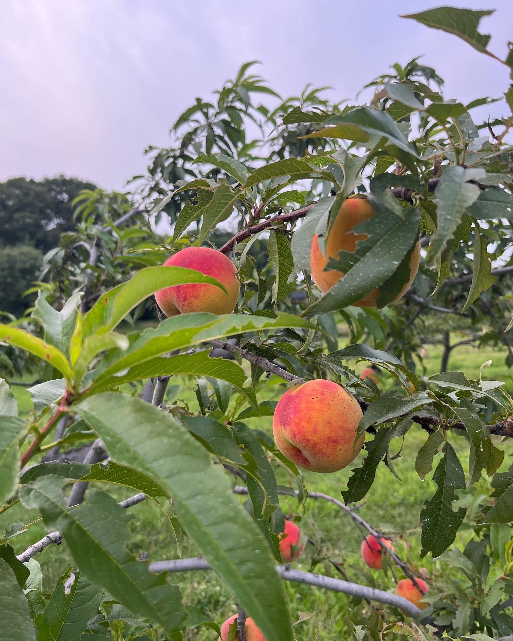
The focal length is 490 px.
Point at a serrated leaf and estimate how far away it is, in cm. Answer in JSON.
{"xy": [192, 336], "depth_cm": 24.2}
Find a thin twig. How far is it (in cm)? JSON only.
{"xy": [301, 578], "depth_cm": 58.2}
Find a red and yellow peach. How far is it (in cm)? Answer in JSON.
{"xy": [318, 426], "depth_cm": 37.8}
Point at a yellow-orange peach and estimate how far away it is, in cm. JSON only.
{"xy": [349, 244], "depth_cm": 33.1}
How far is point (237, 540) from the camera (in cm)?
20.5
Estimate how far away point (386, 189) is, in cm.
29.6
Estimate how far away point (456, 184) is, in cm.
26.6
